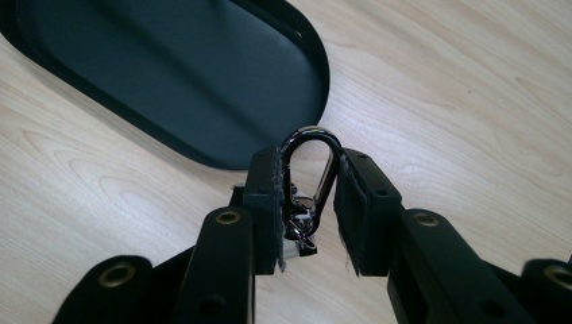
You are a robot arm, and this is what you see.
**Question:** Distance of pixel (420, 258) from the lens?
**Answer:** 6.1 centimetres

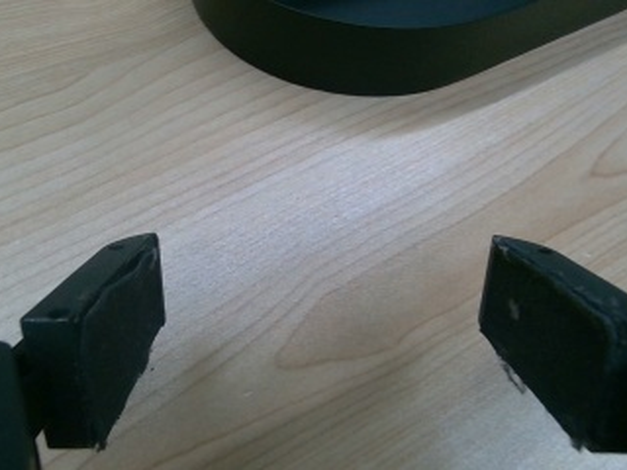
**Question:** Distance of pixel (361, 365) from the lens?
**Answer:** 11.6 centimetres

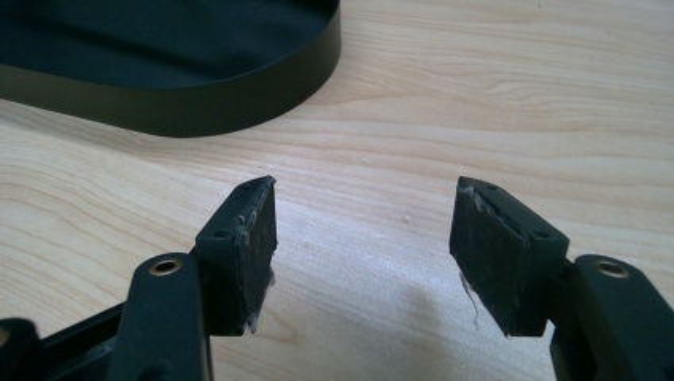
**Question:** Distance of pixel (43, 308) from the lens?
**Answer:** 12.1 centimetres

